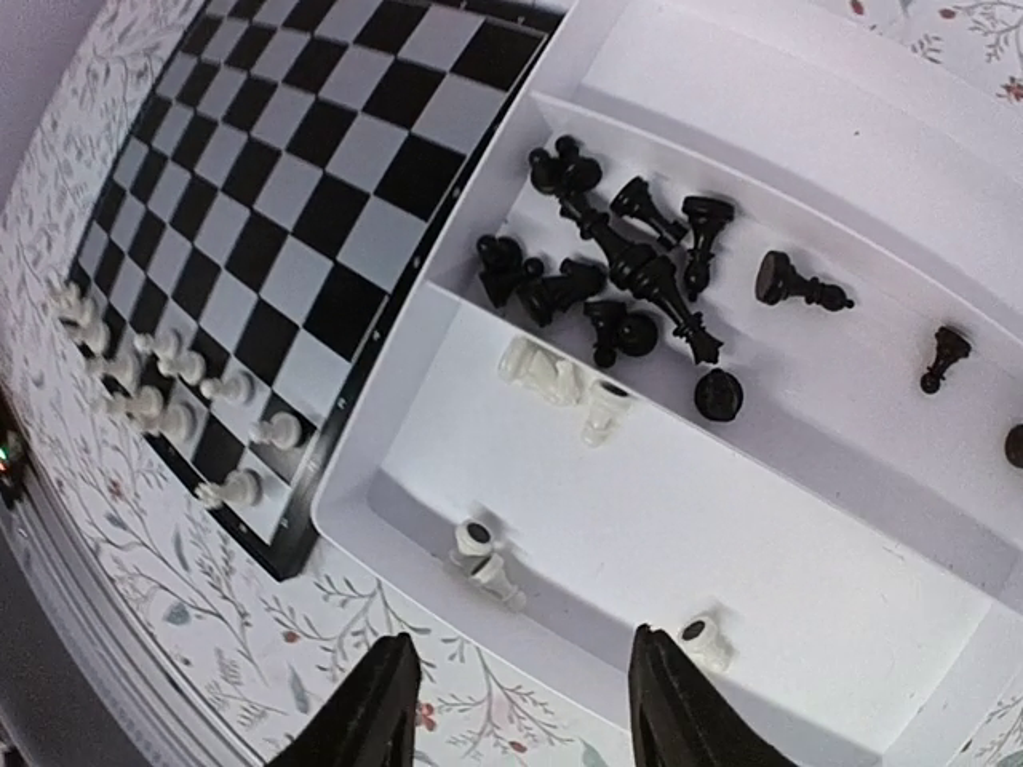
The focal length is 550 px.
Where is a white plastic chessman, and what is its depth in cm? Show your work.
Position in the image: (528, 363)
Endpoints: (503, 353), (582, 392)
Size in pixels = √((582 − 503)² + (392 − 353)²) = 88 px
Actual size ≈ 3.2 cm
Distance from the camera = focal length × actual size ÷ size in pixels = 550 × 3.2 ÷ 88 = 20.0 cm
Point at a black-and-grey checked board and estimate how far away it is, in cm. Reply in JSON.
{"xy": [307, 139], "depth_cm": 22.8}
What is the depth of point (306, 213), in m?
0.225
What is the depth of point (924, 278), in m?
0.143
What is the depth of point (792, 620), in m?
0.174
